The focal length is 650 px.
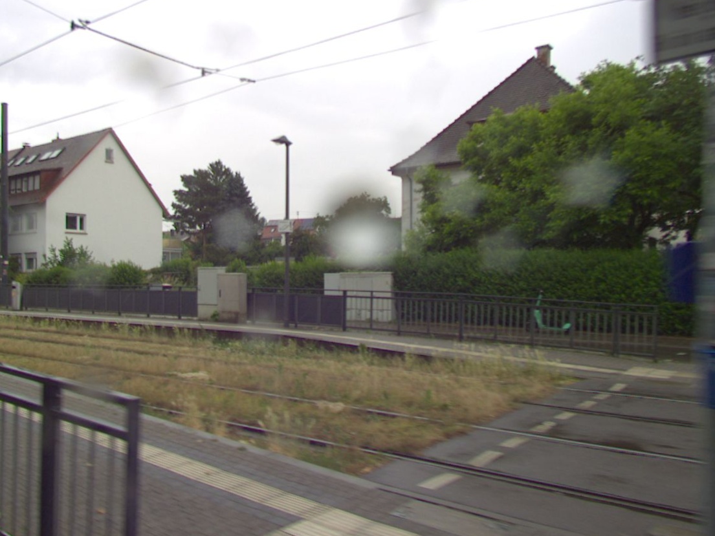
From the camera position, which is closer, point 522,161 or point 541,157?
point 541,157

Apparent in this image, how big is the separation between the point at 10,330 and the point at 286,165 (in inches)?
382

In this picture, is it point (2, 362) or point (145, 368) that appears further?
point (2, 362)

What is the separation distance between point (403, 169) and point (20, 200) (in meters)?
28.1

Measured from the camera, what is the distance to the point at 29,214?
42520 millimetres

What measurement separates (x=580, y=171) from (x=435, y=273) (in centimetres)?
491

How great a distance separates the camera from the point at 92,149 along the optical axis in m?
45.0

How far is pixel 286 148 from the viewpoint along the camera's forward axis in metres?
15.8

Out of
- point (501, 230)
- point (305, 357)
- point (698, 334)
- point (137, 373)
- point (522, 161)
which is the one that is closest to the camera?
point (137, 373)

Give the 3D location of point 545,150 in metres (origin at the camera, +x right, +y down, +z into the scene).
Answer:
(5.39, -3.34, 19.92)

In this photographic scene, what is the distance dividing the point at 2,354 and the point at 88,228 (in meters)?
34.6

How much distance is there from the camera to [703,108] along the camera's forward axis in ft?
55.9

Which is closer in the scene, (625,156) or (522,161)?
(625,156)

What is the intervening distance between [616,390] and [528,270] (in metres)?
9.77

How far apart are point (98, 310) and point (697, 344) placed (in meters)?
16.7

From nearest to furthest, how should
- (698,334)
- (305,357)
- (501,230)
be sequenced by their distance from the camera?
(305,357)
(698,334)
(501,230)

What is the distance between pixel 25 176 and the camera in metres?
47.0

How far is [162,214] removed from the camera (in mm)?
50581

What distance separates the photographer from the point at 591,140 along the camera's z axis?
20.1 meters

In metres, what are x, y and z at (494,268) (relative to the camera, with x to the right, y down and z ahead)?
(3.86, 0.02, 19.50)

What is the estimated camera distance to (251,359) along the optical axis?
1194cm

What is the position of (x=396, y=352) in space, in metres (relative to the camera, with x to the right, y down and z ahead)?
(0.67, 1.49, 11.89)

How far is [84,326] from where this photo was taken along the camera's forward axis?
16664mm
